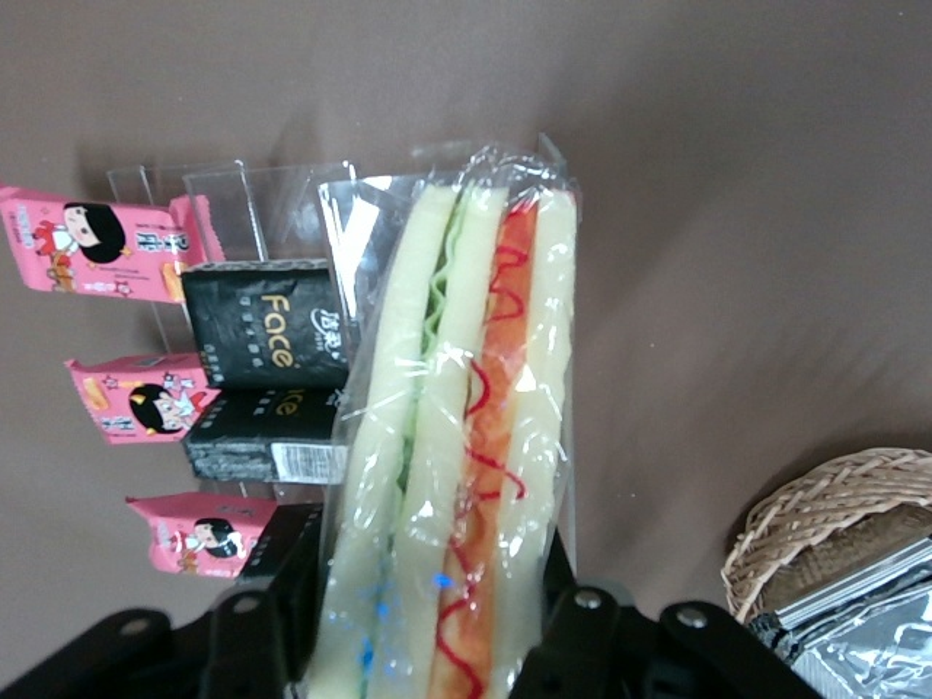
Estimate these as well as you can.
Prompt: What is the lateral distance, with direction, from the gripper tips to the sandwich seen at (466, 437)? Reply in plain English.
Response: Approximately 0.8 cm to the right.

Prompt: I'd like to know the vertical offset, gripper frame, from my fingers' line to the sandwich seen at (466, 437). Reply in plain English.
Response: Target offset 3.3 cm up.

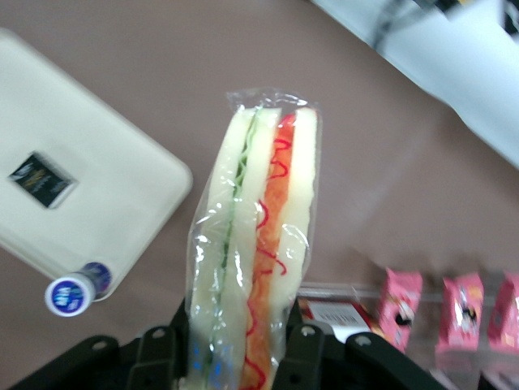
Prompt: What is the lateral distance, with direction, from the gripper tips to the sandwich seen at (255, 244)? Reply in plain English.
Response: Approximately 0.6 cm to the right.

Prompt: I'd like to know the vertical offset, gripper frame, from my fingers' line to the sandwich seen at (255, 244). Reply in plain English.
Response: Target offset 3.4 cm up.

